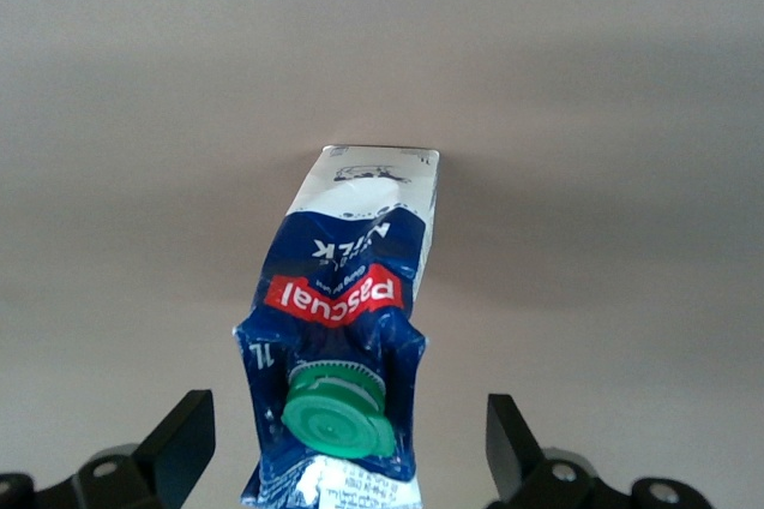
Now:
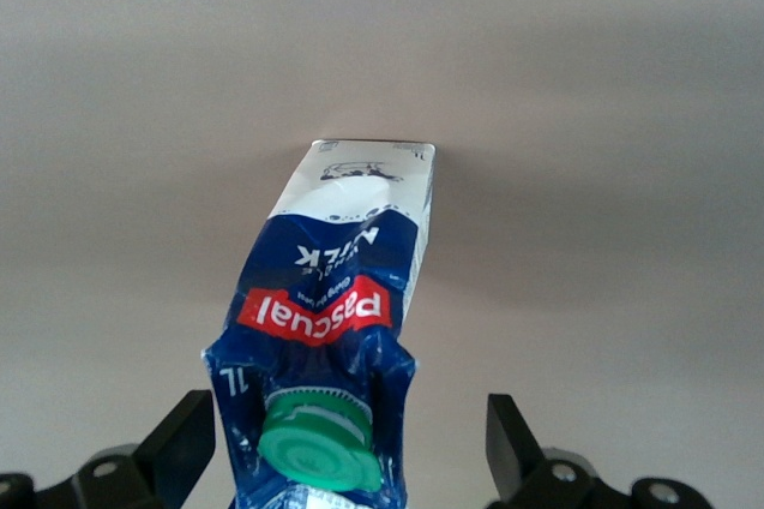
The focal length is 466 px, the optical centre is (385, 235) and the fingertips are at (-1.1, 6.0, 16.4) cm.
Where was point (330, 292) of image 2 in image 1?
[346, 280]
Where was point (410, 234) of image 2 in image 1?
[419, 230]
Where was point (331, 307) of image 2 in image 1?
[347, 293]
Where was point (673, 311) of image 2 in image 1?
[668, 313]
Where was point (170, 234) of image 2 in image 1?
[185, 234]
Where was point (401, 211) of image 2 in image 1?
[410, 209]
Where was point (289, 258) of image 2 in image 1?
[307, 251]
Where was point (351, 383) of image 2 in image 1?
[367, 358]
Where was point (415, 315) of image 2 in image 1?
[420, 313]
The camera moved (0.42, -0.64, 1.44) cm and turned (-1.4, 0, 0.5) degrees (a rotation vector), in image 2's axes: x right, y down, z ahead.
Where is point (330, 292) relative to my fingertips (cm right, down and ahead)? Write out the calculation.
Same point in image 1: (346, 280)
Lens distortion: small
Corrected for the turn = (346, 280) rotated by (1.4, 0, -0.5) degrees = (346, 269)
Disparity in y = 269 - 292 = -23 px
Pixels from centre = 269 - 235 = 34 px
Depth = (focal length * move down - pixels from centre * move ahead) / disparity = (466 * (-0.64) - 34 * 1.44) / (-23) = (-298.24 - 48.96) / (-23) = -347.2 / (-23) = 15.1 cm
Right of the camera = (x - centre x) * depth / focal length = (330 - 385) * 15.1 / 466 = -1.8 cm
Down from the camera = (y - centre y) * depth / focal length = (292 - 235) * 15.1 / 466 = 1.8 cm
Offset = (right, down, depth) - fingertips = (-1.8, 1.8, 15.1) - (-1.1, 6.0, 16.4) = (-0.7, -4.2, -1.3) cm
Between the fingers? no
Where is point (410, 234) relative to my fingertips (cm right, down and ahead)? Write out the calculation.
Same point in image 1: (419, 230)
Lens distortion: small
Corrected for the turn = (419, 230) rotated by (1.4, 0, -0.5) degrees = (419, 218)
Disparity in y = 218 - 234 = -16 px
Pixels from centre = 218 - 235 = -17 px
Depth = (focal length * move down - pixels from centre * move ahead) / disparity = (466 * (-0.64) - (-17) * 1.44) / (-16) = (-298.24 - (-24.48)) / (-16) = -273.76 / (-16) = 17.1 cm
Right of the camera = (x - centre x) * depth / focal length = (410 - 385) * 17.1 / 466 = 0.9 cm
Down from the camera = (y - centre y) * depth / focal length = (234 - 235) * 17.1 / 466 = 0.0 cm
Offset = (right, down, depth) - fingertips = (0.9, 0.0, 17.1) - (-1.1, 6.0, 16.4) = (2.0, -6.0, 0.7) cm
Between the fingers? no
